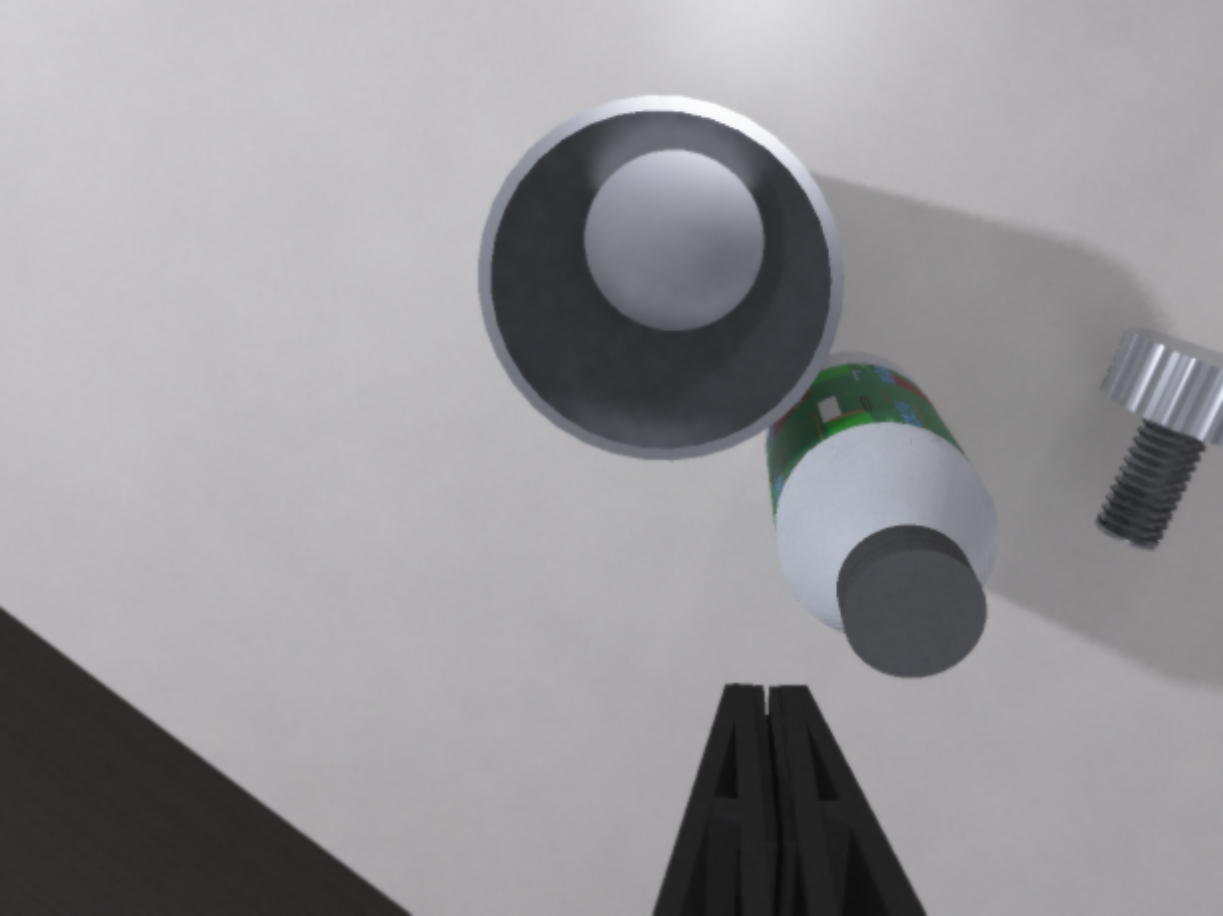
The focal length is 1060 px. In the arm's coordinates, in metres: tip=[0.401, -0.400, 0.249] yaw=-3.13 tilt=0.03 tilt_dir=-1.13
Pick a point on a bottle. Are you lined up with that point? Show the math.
Bottle: pixel (881, 518)
Going straight down, the gripper lands at: (740, 373)
Gap right in the image ≈ 0.029 m
Gap up in the image ≈ -0.004 m
Image right, in the arm's axes = (cos(yaw), sin(yaw)) = (cos(-3.13), sin(-3.13)) = (-1.000, -0.012)
Image up, in the arm's axes = (-sin(yaw), cos(yaw)) = (0.012, -1.000)
Move = gap right * image right + gap up * image up = 0.029 * (-1.000, -0.012) + (-0.004) * (0.012, -1.000) = (-0.029, 0.004) m
Target = tip + move = (0.401, -0.400) + (-0.029, 0.004) = (0.372, -0.396) m
Length of the move = sqrt((-0.029)^2 + 0.004^2) = 0.029 m
Lined up (within 0.02 m)? 0.029 >= 0.02, so no
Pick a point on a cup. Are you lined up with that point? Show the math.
Cup: pixel (660, 277)
Going straight down, the gripper lands at: (740, 373)
Gap right in the image ≈ -0.025 m
Gap up in the image ≈ 0.030 m
Image right, in the arm's axes = (cos(yaw), sin(yaw)) = (cos(-3.13), sin(-3.13)) = (-1.000, -0.012)
Image up, in the arm's axes = (-sin(yaw), cos(yaw)) = (0.012, -1.000)
Move = gap right * image right + gap up * image up = -0.025 * (-1.000, -0.012) + 0.030 * (0.012, -1.000) = (0.025, -0.030) m
Target = tip + move = (0.401, -0.400) + (0.025, -0.030) = (0.426, -0.430) m
Length of the move = sqrt(0.025^2 + (-0.030)^2) = 0.039 m
Lined up (within 0.02 m)? 0.039 >= 0.02, so no
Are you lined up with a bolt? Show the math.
Bolt: pixel (1184, 405)
Going straight down, the gripper lands at: (740, 373)
Gap right in the image ≈ 0.119 m
Gap up in the image ≈ 0.007 m (measured parallel to the ground, though from here the point appears below the landing spot)
Image right, in the arm's axes = (cos(yaw), sin(yaw)) = (cos(-3.13), sin(-3.13)) = (-1.000, -0.012)
Image up, in the arm's axes = (-sin(yaw), cos(yaw)) = (0.012, -1.000)
Move = gap right * image right + gap up * image up = 0.119 * (-1.000, -0.012) + 0.007 * (0.012, -1.000) = (-0.119, -0.008) m
Target = tip + move = (0.401, -0.400) + (-0.119, -0.008) = (0.282, -0.408) m
Length of the move = sqrt((-0.119)^2 + (-0.008)^2) = 0.119 m
Lined up (within 0.02 m)? 0.119 >= 0.02, so no
